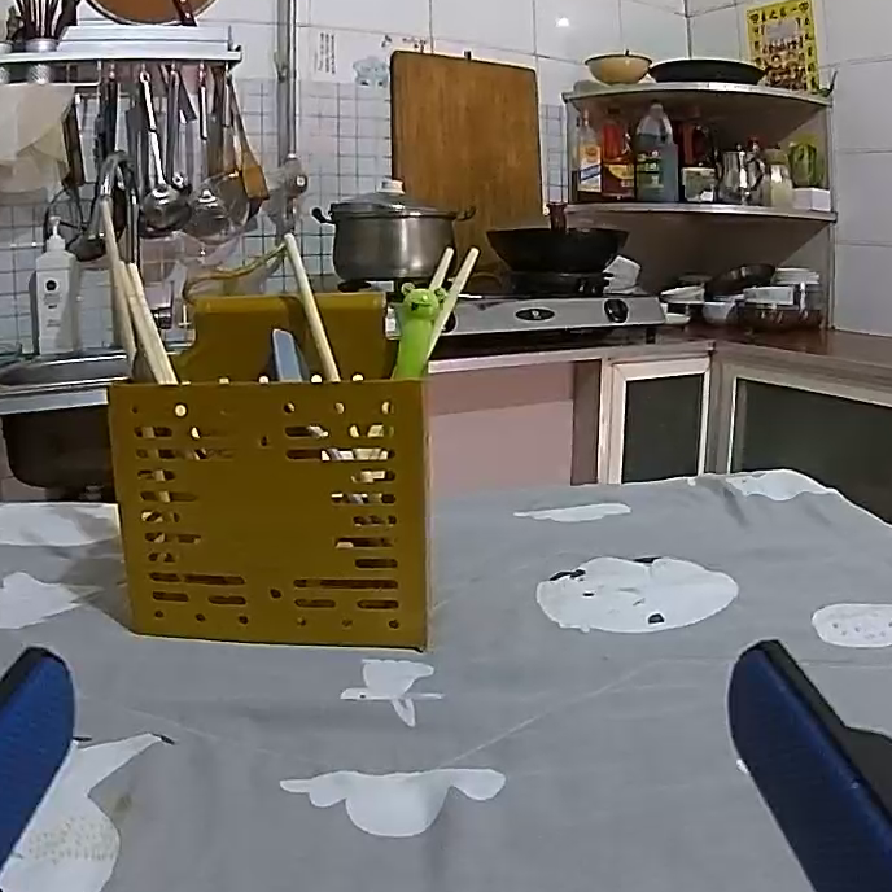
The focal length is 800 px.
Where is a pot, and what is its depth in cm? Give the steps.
Position in the image: (390, 239)
Endpoints: (332, 258), (469, 208)
Apparent size = sqrt((469 - 332)^2 + (258 - 208)^2) = 146 px
Actual size ≈ 28.4 cm
Distance from the camera = focal length * actual size / apparent size = 800 * 28.4 / 146 = 155.6 cm
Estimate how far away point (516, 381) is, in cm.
150.2
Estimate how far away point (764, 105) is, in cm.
188.2
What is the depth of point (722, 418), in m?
1.642
